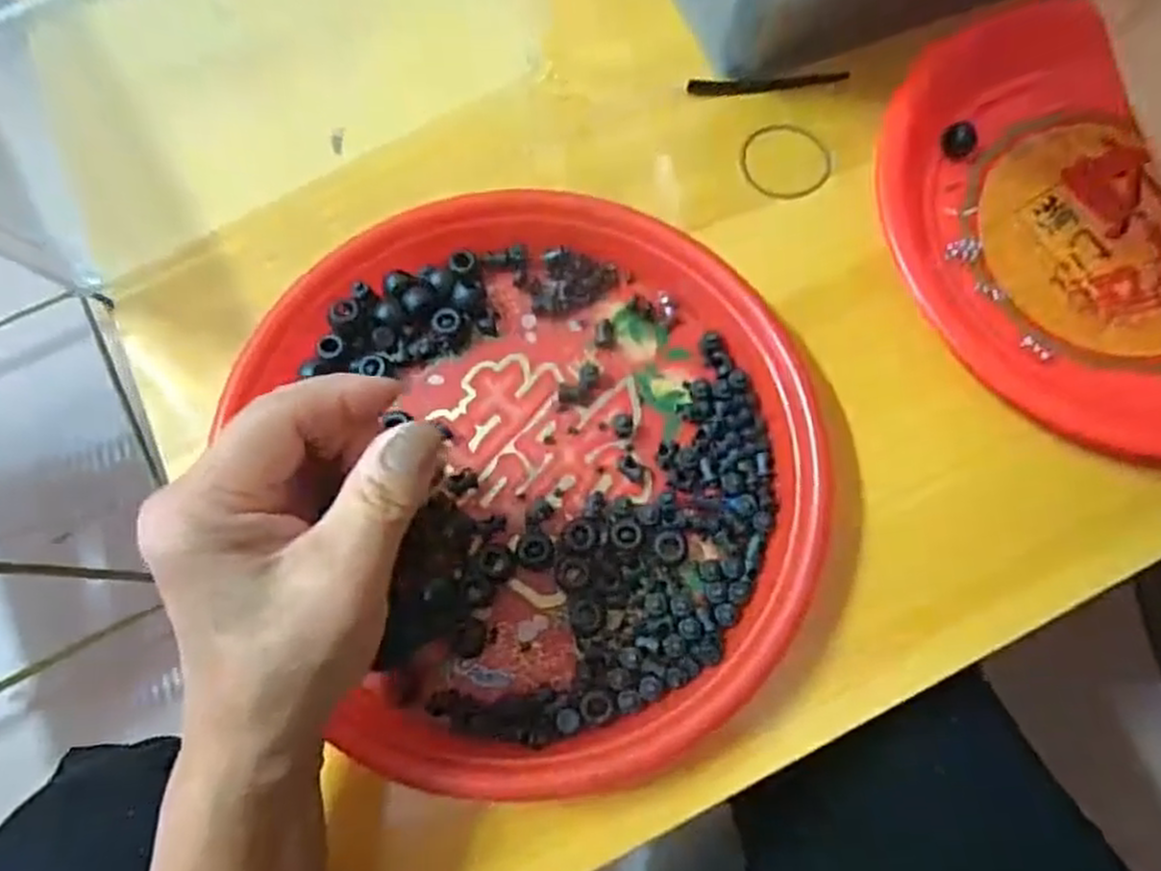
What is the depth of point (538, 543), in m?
0.30
